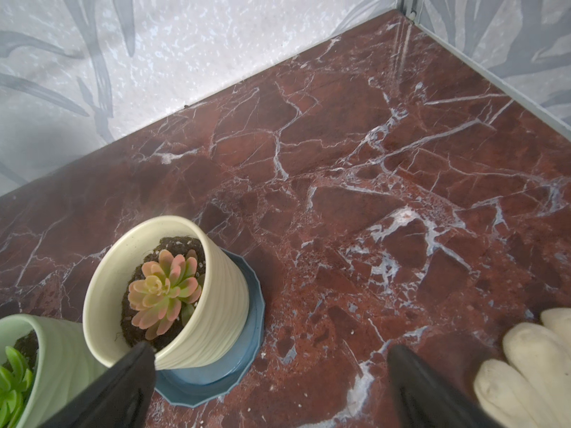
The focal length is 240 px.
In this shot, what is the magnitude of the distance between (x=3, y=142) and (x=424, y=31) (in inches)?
28.48

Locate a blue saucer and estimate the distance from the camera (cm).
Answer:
(210, 382), 21.6 cm

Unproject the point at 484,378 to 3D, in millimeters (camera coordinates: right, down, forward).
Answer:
(142, 110, 181)

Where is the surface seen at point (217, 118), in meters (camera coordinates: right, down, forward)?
(-0.114, -0.147, 0.393)

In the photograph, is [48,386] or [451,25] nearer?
[48,386]

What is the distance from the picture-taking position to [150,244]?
206 mm

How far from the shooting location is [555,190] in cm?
24.1

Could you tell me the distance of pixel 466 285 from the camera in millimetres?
220

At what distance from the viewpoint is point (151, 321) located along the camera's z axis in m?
0.168

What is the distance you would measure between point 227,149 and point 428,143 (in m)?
0.260

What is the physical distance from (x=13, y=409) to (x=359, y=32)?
0.580 m

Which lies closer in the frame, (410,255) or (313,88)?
(410,255)

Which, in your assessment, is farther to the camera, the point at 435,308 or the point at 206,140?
the point at 206,140

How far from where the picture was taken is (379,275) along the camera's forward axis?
23.6 centimetres

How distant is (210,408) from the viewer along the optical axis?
0.211 metres

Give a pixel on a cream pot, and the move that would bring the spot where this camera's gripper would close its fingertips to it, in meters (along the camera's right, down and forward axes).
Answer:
[221, 297], offset (-0.042, 0.006, 0.080)

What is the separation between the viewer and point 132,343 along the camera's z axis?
17.9 cm

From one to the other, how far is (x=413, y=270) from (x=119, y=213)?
1.277 ft

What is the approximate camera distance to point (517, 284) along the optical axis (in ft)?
0.700
